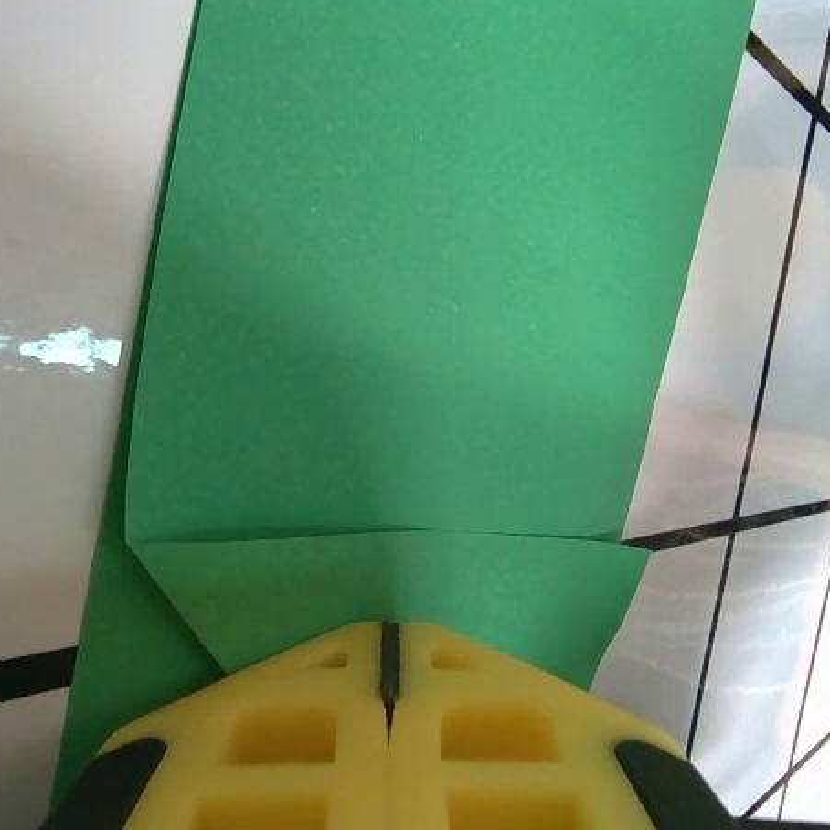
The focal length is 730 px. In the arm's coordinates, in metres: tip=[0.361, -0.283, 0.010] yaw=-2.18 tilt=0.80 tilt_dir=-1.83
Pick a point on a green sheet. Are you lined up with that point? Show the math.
Green sheet: pixel (445, 158)
Where the gripper would land if lowered vertically: (375, 650)
Error right in the image ≈ 0.011 m
Error up in the image ≈ 0.063 m
Image right, in the arm's axes = (cos(yaw), sin(yaw)) = (cos(-2.18), sin(-2.18)) = (-0.572, -0.820)
Image up, in the arm's axes = (-sin(yaw), cos(yaw)) = (0.820, -0.572)
Move = error right × image right + error up × image up = 0.011 × (-0.572, -0.820) + 0.063 × (0.820, -0.572) = (0.045, -0.045) m
New position = tip + move = (0.361, -0.283) + (0.045, -0.045) = (0.406, -0.328) m
Distance to move = √(0.045² + (-0.045)²) = 0.064 m
Lined up (within 0.02 m)? 0.064 ≥ 0.02, so no
